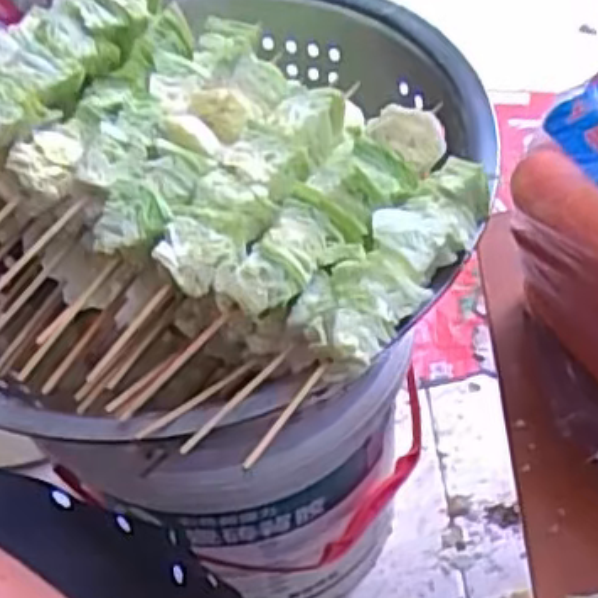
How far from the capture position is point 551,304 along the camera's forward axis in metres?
0.569

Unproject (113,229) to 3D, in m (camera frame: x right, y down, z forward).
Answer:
(-0.088, -0.033, 0.491)

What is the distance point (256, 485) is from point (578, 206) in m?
0.251

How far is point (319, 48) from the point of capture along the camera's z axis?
67.1 centimetres

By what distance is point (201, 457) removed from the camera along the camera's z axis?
56.7cm

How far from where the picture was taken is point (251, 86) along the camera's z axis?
1.712ft

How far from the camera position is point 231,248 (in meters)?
0.476

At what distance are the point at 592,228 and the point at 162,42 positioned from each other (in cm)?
25.0

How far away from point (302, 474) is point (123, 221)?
200 mm

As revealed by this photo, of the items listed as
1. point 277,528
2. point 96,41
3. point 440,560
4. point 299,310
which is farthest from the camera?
point 440,560

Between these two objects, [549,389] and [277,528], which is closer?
[549,389]

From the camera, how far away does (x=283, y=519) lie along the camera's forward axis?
2.131 ft

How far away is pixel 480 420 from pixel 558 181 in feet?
1.376

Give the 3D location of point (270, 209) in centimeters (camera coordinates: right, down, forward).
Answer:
(-1.3, -4.3, 49.3)

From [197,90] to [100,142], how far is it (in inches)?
2.25

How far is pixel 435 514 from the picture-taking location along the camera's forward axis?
809mm

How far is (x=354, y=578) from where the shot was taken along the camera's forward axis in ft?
2.546

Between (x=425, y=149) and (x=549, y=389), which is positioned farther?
(x=549, y=389)

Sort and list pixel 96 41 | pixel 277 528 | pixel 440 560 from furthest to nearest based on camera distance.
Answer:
pixel 440 560 → pixel 277 528 → pixel 96 41

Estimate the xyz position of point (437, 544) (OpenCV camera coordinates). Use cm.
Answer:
(11.0, 19.5, 79.0)

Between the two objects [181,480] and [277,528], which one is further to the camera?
[277,528]

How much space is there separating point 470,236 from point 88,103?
0.210 meters

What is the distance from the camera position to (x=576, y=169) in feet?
1.549
